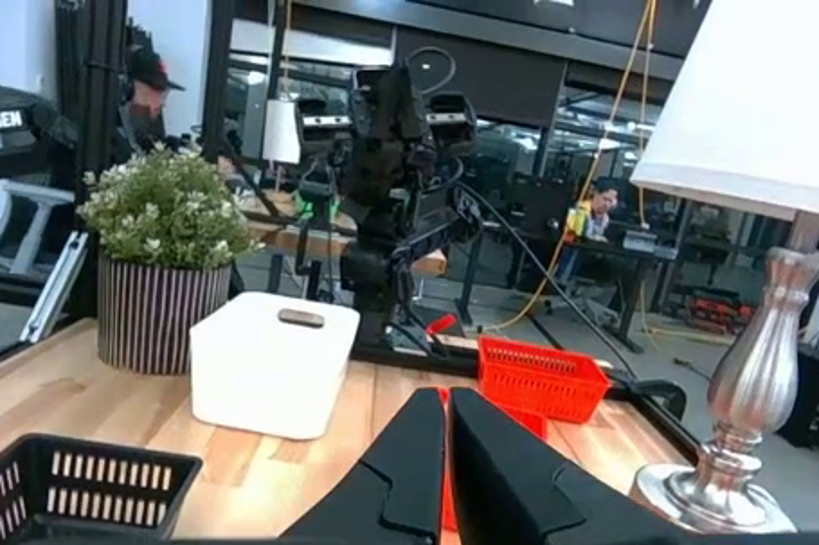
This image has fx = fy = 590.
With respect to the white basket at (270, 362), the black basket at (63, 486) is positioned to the left in the frame.
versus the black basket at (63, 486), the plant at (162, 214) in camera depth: farther
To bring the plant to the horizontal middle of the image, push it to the right.
